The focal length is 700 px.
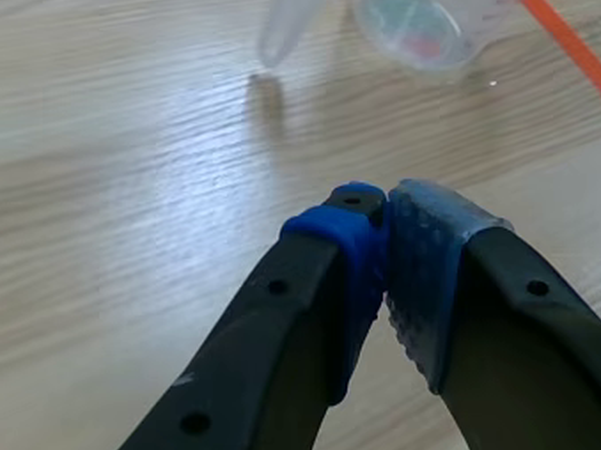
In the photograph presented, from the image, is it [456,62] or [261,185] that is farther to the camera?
[456,62]

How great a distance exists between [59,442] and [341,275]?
0.16 m

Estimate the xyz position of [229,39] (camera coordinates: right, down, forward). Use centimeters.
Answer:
(-3.4, -9.0, 33.6)

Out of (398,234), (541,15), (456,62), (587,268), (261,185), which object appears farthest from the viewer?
(541,15)

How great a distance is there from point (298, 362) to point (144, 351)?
17.1 centimetres

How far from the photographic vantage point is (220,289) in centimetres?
26.6

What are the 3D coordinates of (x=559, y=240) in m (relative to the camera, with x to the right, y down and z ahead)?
(0.121, 0.007, 0.321)

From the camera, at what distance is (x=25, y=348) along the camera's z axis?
9.36 inches

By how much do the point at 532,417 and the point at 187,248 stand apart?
0.20m

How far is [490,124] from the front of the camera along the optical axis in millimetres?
350

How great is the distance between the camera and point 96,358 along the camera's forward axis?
0.793 feet

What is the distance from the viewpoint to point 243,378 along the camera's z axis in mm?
74

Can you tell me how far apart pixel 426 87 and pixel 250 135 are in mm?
102

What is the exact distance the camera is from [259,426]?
0.07 m

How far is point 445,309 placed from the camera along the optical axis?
109 mm

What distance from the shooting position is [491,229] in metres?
0.10

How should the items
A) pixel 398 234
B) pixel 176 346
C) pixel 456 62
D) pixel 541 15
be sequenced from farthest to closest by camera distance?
pixel 541 15
pixel 456 62
pixel 176 346
pixel 398 234

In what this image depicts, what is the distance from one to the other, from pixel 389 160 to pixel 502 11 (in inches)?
3.55

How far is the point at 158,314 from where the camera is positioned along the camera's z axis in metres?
0.26

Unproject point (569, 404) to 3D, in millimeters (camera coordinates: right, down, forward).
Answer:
(29, 20, 76)

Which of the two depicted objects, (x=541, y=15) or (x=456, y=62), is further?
(x=541, y=15)

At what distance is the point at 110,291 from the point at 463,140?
0.599 feet

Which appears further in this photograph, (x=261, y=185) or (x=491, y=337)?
(x=261, y=185)
